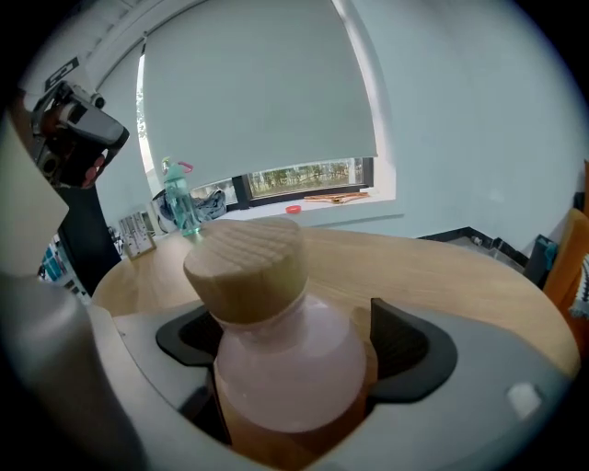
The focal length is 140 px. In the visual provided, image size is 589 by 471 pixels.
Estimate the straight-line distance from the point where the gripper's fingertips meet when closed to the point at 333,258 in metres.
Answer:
0.099

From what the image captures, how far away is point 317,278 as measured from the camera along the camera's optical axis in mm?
158

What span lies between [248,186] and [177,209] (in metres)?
0.658

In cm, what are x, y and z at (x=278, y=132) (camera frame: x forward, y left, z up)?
(69.3, 10.0, 58.5)

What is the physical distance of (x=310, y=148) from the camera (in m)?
0.719

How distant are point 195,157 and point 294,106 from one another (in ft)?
2.371

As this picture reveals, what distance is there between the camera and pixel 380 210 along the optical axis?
704mm

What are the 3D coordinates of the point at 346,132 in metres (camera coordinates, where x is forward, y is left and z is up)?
(0.660, -0.287, 0.576)

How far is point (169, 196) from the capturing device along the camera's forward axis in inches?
14.05

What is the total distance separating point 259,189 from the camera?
104.5 cm

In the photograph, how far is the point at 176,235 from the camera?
464 millimetres

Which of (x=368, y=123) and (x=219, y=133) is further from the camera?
(x=219, y=133)

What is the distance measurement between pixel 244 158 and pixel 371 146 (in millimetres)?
764

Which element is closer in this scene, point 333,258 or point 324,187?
point 333,258

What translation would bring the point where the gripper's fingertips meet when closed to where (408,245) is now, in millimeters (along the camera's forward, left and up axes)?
(64, -171, 36)

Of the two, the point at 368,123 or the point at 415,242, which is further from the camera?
the point at 368,123

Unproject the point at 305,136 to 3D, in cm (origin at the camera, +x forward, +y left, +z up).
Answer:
(69.4, -5.2, 54.9)

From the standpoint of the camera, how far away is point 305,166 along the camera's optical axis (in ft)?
3.234

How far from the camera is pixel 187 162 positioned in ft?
2.572

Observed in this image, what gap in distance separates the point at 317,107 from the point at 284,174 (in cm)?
51.8

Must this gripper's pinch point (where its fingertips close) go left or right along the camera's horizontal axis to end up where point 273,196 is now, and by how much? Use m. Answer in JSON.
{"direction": "left", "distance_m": 0.152}

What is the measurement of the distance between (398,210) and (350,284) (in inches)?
31.64

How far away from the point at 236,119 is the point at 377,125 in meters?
0.838

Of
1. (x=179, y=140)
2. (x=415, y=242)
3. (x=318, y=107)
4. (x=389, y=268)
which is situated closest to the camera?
(x=389, y=268)

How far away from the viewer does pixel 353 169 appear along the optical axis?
3.296ft

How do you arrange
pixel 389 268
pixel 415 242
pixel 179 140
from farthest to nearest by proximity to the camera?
pixel 179 140
pixel 415 242
pixel 389 268
